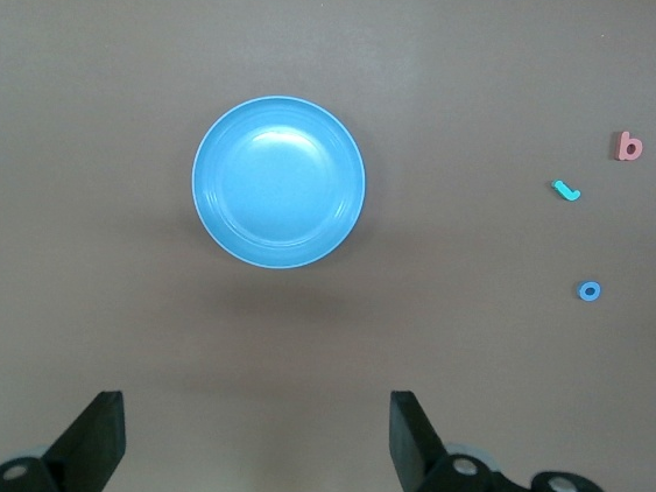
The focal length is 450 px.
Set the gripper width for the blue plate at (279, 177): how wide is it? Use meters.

Roughly 0.20 meters.

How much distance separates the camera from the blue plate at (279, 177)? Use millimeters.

That's 531 millimeters.

